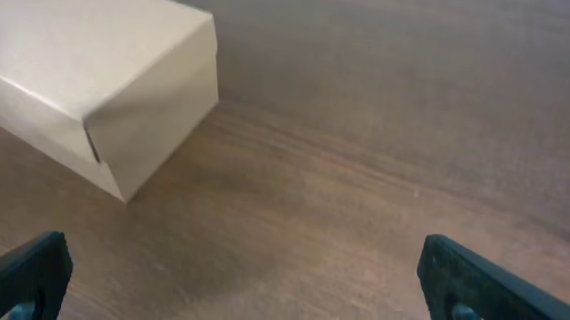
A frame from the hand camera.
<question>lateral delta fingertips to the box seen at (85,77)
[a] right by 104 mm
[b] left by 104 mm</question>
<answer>b</answer>
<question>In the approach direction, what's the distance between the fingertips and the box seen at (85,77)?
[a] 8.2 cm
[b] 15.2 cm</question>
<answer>b</answer>
